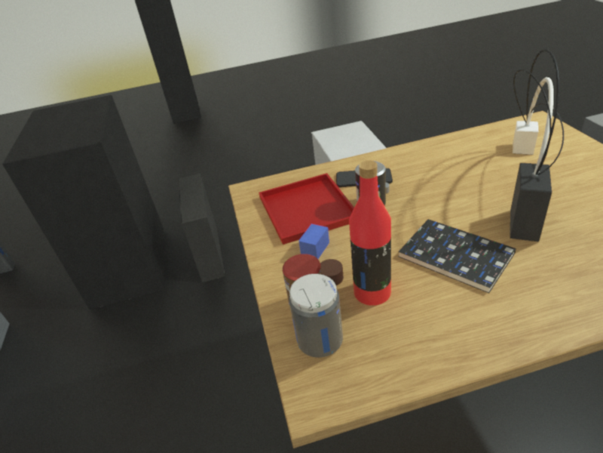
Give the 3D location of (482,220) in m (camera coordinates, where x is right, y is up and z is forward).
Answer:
(0.427, 0.013, 1.071)

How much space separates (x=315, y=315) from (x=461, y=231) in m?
0.46

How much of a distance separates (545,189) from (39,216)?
1.93m

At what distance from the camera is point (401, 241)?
3.437ft

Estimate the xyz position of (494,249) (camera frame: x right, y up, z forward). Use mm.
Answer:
(411, -49, 968)

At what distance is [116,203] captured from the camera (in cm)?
201.5

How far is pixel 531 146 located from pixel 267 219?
2.481 ft

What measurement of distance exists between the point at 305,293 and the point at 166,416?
1326mm

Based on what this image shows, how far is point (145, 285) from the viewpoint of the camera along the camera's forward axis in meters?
2.32

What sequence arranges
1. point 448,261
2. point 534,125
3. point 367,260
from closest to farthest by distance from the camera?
point 367,260 → point 448,261 → point 534,125

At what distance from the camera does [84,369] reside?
2024mm

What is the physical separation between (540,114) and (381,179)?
71.6 cm

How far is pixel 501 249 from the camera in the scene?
0.96m

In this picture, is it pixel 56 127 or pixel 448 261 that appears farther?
pixel 56 127

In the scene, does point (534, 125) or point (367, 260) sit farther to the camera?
point (534, 125)

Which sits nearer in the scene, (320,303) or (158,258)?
(320,303)

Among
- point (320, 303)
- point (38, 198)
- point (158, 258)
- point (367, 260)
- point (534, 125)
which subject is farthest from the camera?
point (158, 258)

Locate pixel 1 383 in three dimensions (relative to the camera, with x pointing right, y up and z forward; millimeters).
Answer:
(-1339, -697, 2020)

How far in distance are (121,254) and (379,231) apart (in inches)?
67.28

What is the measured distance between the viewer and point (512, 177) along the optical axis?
119.6cm

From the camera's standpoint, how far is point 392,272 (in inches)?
38.28

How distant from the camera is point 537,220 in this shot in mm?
959

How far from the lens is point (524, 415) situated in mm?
1628
